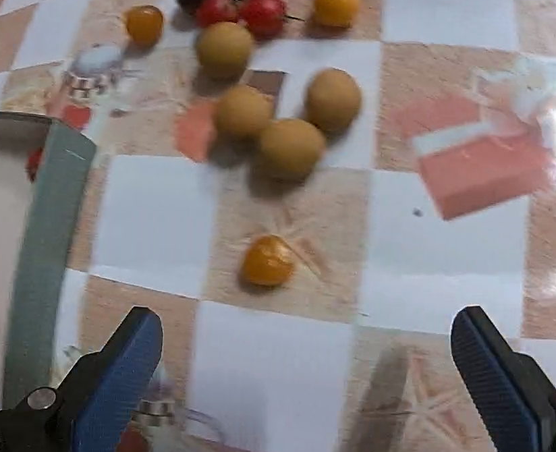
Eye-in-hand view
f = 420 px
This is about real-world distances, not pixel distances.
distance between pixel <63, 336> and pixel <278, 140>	15.2 centimeters
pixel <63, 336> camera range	19.5 centimeters
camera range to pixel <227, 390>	16.7 centimeters
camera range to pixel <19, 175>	22.1 centimeters
